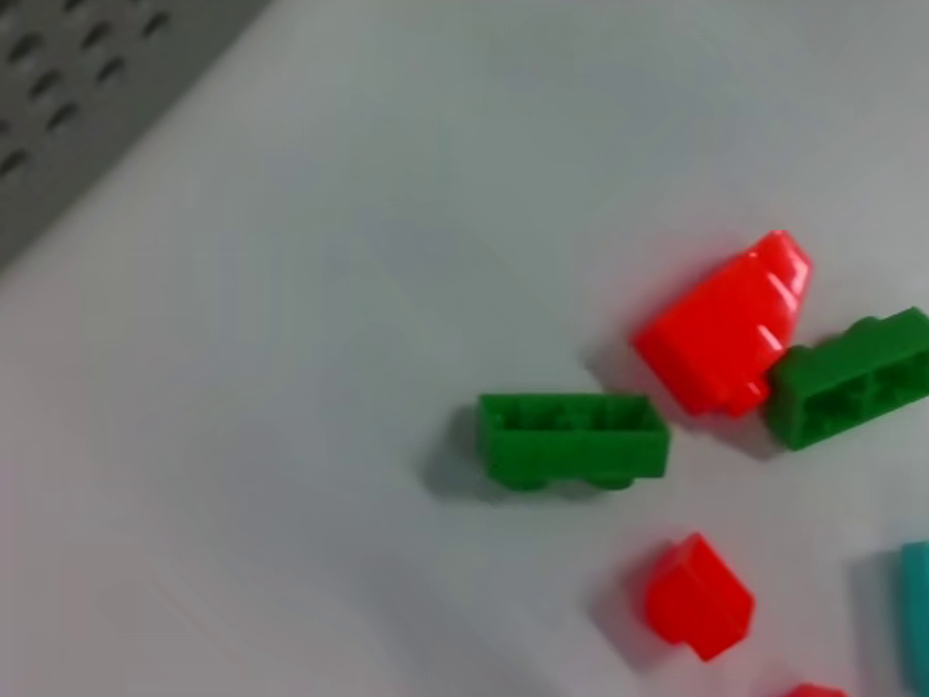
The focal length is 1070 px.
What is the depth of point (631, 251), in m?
0.20
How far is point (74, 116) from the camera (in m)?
0.16
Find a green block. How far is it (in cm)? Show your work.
Pixel: (571, 439)
Edges: (476, 442), (669, 442)
Apparent size = 669 - 476 = 193 px
Physical size: about 3.3 cm
Depth = focal length * physical size / apparent size = 1070 * 3.3 / 193 = 18.3 cm
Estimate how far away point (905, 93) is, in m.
0.22
